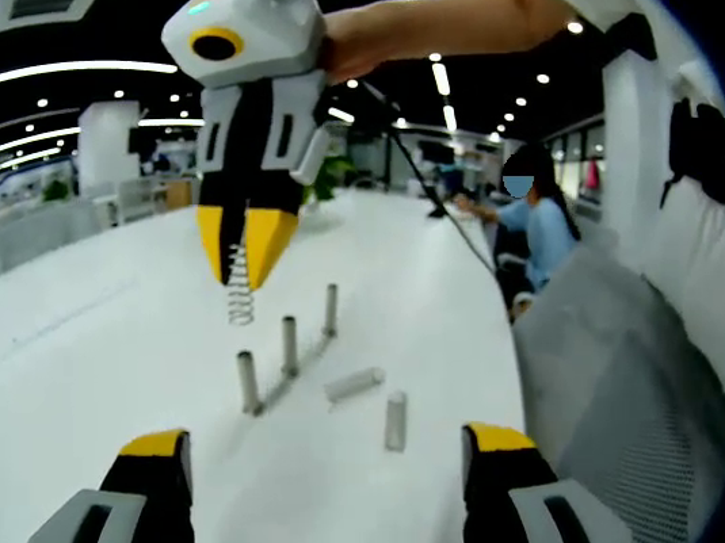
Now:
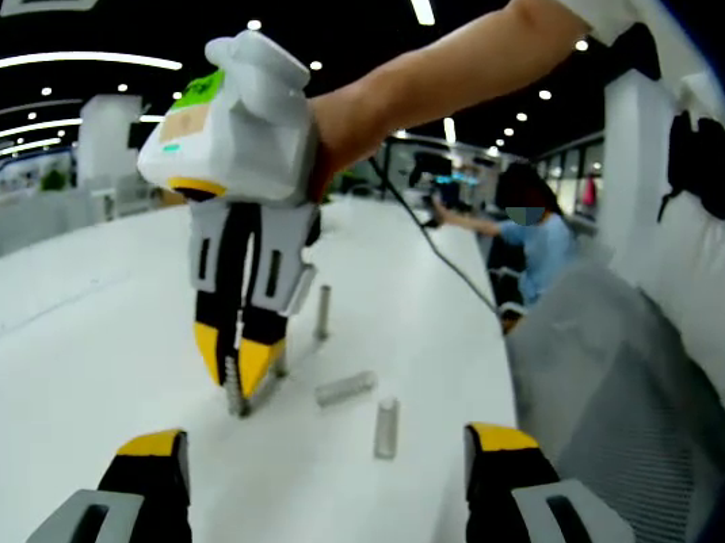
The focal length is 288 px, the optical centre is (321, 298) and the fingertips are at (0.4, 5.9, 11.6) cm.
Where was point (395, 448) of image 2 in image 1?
[405, 441]
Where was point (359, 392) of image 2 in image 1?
[368, 387]
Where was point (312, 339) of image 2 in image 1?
[321, 336]
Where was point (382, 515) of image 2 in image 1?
[393, 506]
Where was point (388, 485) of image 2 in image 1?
[398, 479]
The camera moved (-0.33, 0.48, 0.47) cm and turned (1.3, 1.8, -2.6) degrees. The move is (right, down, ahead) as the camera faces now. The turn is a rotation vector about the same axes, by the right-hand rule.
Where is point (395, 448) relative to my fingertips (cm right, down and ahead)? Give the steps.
Match in image 1: (405, 441)
Lens distortion: too large to triangulate
Estimated depth: about 18.1 cm
Right of the camera: about 5.4 cm
Down from the camera: about 10.8 cm
From the fingertips = (right, down, depth) - fingertips = (5.4, 10.8, 18.1) - (0.4, 5.9, 11.6) = (5.0, 4.9, 6.5) cm
Between the fingers? no
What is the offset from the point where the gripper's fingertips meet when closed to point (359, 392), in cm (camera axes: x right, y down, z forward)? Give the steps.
Match in image 1: (368, 387)
Lens distortion: small
Without the rotation = (368, 387) rotated by (-1.3, -1.8, 2.6) degrees = (355, 396)
Parallax in x = 355 - 359 = -4 px, too small to triangulate
Estimated depth: about 23.6 cm
Right of the camera: about 3.3 cm
Down from the camera: about 8.1 cm
From the fingertips = (right, down, depth) - fingertips = (3.3, 8.1, 23.6) - (0.4, 5.9, 11.6) = (2.9, 2.2, 12.0) cm
Between the fingers? no
